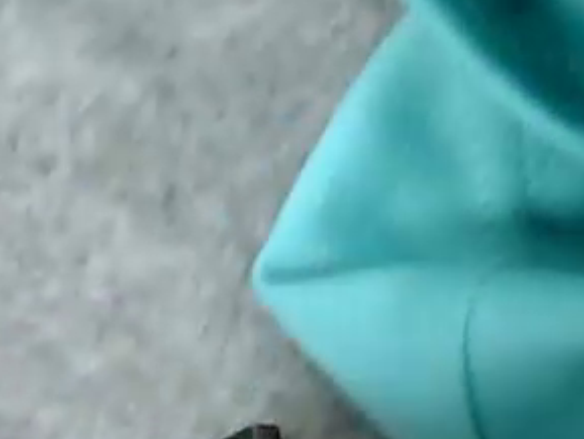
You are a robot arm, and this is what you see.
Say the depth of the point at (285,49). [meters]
0.110 m.

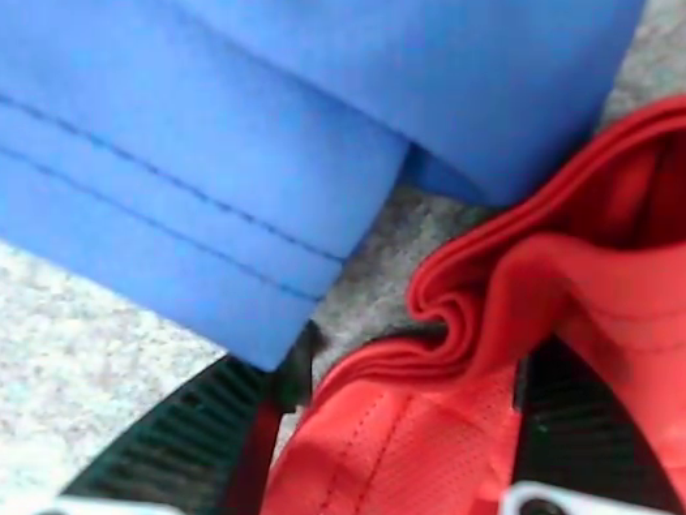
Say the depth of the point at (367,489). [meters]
0.123 m.

